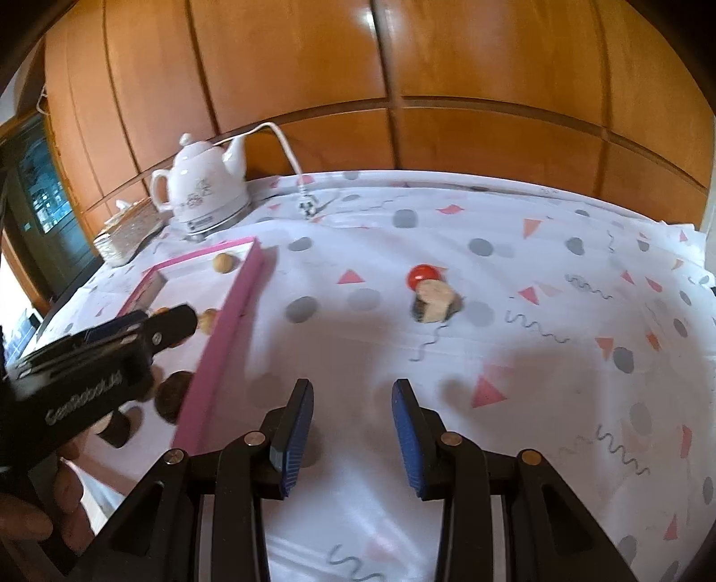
depth from camera for the spot at pixel [468, 450]
(Unit: cm) Format: JSON
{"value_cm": 6.9}
depth from camera for the spot at pixel [426, 329]
(Unit: cm) Format: JSON
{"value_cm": 21.6}
depth from camera for the spot at pixel [164, 303]
(Unit: cm) Format: JSON
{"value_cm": 30.0}
depth from camera for the spot at pixel [181, 314]
(Unit: cm) Format: JSON
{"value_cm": 13.3}
depth from camera for the spot at pixel [222, 293]
(Unit: cm) Format: JSON
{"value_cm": 28.8}
depth from camera for the spot at pixel [521, 513]
(Unit: cm) Format: JSON
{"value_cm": 4.6}
More than 10 cm between the camera and the spot at pixel [396, 374]? Format: JSON
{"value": true}
